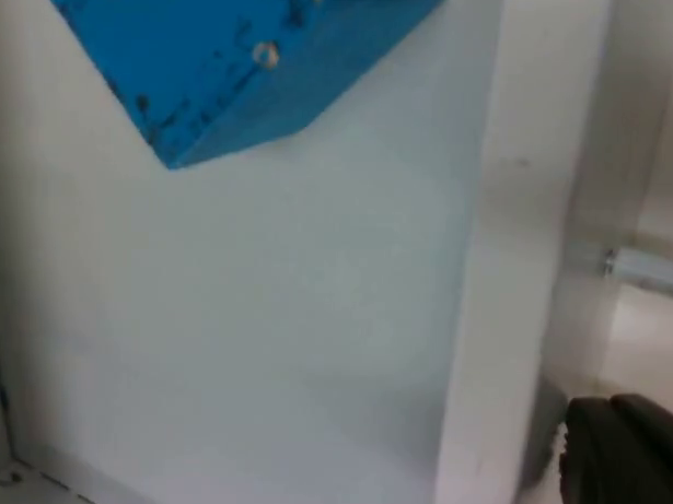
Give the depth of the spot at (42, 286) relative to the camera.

11.0 inches

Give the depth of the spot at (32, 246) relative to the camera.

10.8 inches

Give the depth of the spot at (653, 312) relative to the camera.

5.6 inches

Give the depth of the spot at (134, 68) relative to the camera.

5.3 inches

